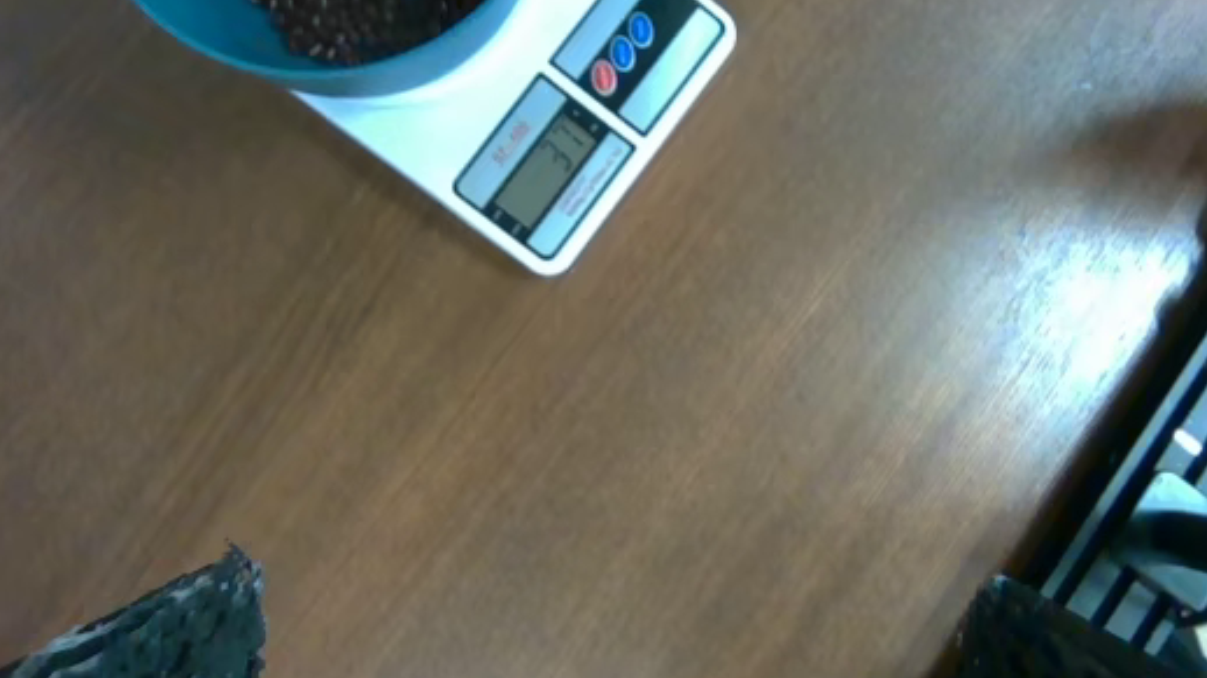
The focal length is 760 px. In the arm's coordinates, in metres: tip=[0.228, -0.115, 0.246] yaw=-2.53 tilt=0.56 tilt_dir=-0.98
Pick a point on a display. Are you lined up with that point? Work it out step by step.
Display: pixel (539, 180)
Where the gripper would land: (614, 476)
Error right in the picture ≈ -0.036 m
Error up in the picture ≈ 0.133 m
Picture right, in the arm's axes = (cos(yaw), sin(yaw)) = (cos(-2.53), sin(-2.53)) = (-0.819, -0.574)
Picture up, in the arm's axes = (-sin(yaw), cos(yaw)) = (0.574, -0.819)
Move = error right × picture right + error up × picture up = -0.036 × (-0.819, -0.574) + 0.133 × (0.574, -0.819) = (0.106, -0.088) m
Goal = tip + move = (0.228, -0.115) + (0.106, -0.088) = (0.334, -0.203) m
Length of the move = √(0.106² + (-0.088)²) = 0.138 m
Lined up (within 0.02 m)? 0.138 ≥ 0.02, so no
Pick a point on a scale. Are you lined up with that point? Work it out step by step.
Scale: pixel (527, 136)
Where the gripper would land: (614, 476)
Error right in the picture ≈ -0.042 m
Error up in the picture ≈ 0.153 m
Picture right, in the arm's axes = (cos(yaw), sin(yaw)) = (cos(-2.53), sin(-2.53)) = (-0.819, -0.574)
Picture up, in the arm's axes = (-sin(yaw), cos(yaw)) = (0.574, -0.819)
Move = error right × picture right + error up × picture up = -0.042 × (-0.819, -0.574) + 0.153 × (0.574, -0.819) = (0.122, -0.101) m
Goal = tip + move = (0.228, -0.115) + (0.122, -0.101) = (0.350, -0.216) m
Length of the move = √(0.122² + (-0.101)²) = 0.158 m
Lined up (within 0.02 m)? 0.158 ≥ 0.02, so no
